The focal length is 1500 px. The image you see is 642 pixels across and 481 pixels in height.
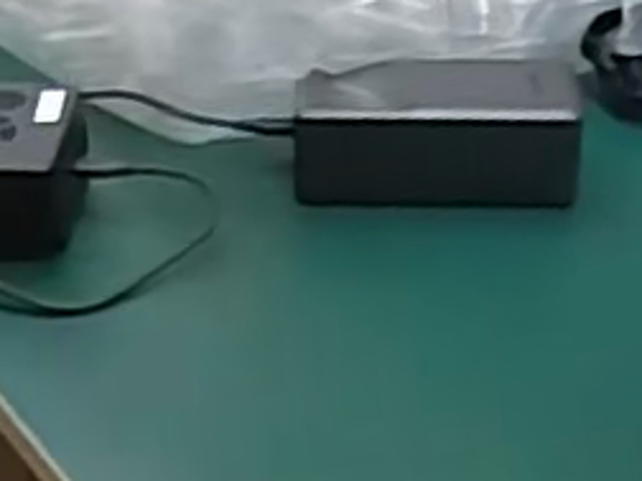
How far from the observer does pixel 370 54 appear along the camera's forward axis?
71.3 cm

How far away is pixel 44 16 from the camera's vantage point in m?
0.771

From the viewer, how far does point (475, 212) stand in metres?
0.711

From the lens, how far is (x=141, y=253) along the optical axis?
2.191 feet

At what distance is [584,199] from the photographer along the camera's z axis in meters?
0.707

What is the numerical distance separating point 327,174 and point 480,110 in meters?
0.076

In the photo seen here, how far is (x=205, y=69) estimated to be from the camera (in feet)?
2.462

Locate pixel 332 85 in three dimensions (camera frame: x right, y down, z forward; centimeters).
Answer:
(0.5, -7.2, 70.0)

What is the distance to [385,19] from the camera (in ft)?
2.386

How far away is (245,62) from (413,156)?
4.31 inches

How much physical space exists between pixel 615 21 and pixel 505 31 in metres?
0.057

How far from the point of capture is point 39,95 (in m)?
0.681

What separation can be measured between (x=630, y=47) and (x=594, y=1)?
1.24 inches

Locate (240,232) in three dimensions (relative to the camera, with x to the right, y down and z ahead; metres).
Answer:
(-0.037, -0.004, 0.695)

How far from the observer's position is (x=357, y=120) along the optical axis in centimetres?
68.3

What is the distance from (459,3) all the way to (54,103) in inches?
8.04

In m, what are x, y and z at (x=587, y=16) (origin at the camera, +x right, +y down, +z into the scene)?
(0.133, -0.113, 0.758)

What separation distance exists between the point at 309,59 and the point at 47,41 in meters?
0.160
